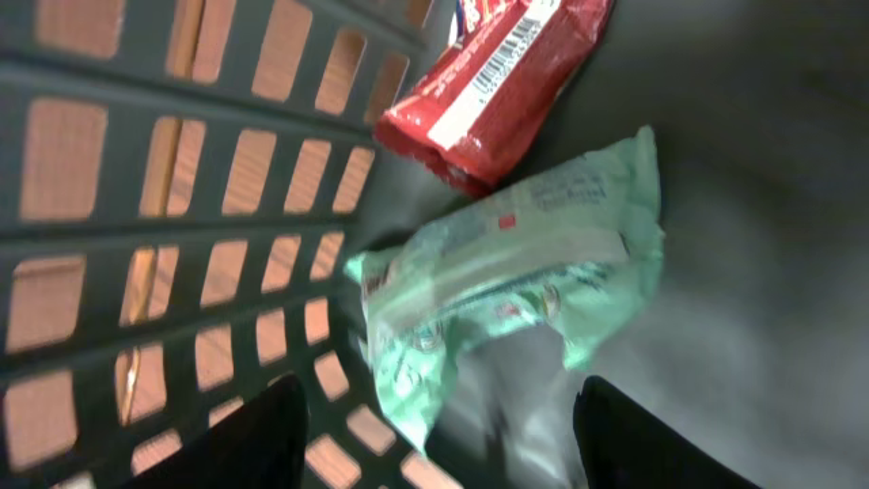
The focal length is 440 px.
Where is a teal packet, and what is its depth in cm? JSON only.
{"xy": [545, 257], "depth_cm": 12.3}
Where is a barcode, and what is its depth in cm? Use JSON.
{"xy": [511, 49], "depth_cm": 13.6}
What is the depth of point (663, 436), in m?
0.066
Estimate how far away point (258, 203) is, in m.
0.141
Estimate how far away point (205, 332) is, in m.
0.150
